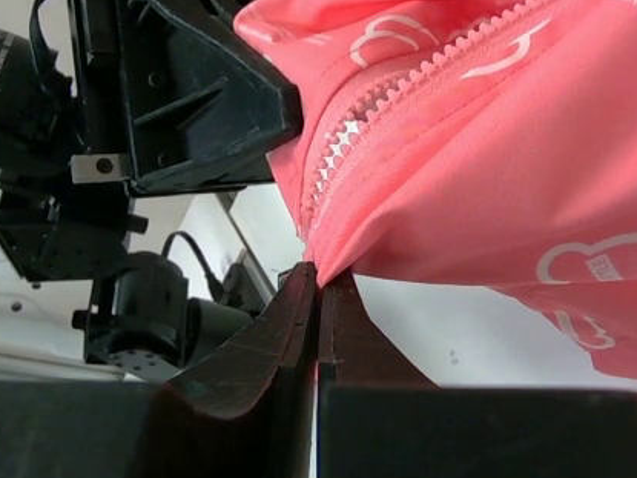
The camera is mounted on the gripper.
Query: Could you figure out which of pixel (x=198, y=62) and the point located at (x=439, y=59) is farther away? Return JSON.
Result: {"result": "pixel (x=198, y=62)"}
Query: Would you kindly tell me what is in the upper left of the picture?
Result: Black robotic hardware
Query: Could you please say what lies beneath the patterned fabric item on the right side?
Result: A white surface is under the fabric item.
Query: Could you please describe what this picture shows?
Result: A close-up from a robot's gripper shows its dark jaws at a pink zippered item with white outline patterns, with black robot parts on the left and a white surface below.
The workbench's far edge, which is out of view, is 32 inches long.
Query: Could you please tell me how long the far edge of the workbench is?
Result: 32 inches
